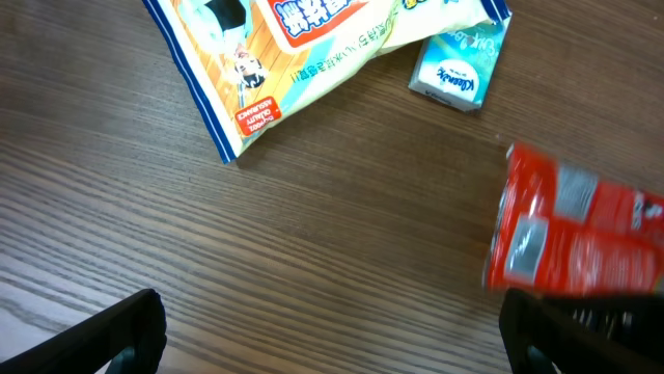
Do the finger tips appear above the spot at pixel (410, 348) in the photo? Yes.
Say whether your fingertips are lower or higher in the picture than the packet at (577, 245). The fingertips are lower in the picture.
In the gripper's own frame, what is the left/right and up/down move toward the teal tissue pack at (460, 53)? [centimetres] The move is 9.2 centimeters to the right and 5.3 centimeters up.
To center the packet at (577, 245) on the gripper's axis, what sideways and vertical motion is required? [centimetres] The in-plane displacement from the gripper axis to the packet at (577, 245) amounts to 19.3 centimeters to the right and 8.4 centimeters down.
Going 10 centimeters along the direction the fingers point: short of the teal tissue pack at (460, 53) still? yes
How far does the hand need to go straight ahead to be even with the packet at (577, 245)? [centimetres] Approximately 14.5 centimeters.
